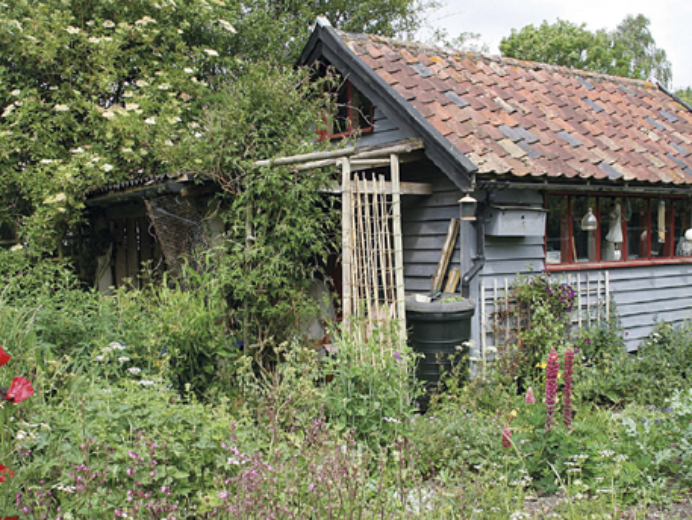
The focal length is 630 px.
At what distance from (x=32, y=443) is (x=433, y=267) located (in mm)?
5574

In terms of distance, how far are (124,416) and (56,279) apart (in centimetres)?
581

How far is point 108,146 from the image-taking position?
33.4ft

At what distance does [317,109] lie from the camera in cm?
764

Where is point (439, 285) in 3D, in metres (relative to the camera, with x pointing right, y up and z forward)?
(1.16, -0.32, 7.68)

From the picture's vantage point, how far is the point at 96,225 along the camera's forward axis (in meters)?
10.2

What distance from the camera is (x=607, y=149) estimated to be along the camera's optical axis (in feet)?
29.5

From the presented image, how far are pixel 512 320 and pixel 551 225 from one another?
60.8 inches

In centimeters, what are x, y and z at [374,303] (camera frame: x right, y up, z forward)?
(32, -49, 692)

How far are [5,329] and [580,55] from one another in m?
27.4

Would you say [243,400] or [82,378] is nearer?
[82,378]

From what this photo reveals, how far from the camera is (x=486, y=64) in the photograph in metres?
10.3

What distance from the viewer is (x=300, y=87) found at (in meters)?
8.34

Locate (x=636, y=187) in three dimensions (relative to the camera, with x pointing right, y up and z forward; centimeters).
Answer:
(408, 102, 859)

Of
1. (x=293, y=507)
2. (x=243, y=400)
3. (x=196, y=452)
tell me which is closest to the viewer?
(x=293, y=507)

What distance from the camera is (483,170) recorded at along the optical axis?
6.93 meters

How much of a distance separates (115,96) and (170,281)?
17.0 feet

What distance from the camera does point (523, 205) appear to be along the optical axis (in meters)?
7.76

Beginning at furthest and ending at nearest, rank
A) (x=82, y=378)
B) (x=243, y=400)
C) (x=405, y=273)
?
1. (x=405, y=273)
2. (x=243, y=400)
3. (x=82, y=378)

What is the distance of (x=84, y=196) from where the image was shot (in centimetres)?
946

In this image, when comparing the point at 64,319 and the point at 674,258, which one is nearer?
the point at 64,319

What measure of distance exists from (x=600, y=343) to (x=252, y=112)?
17.5ft
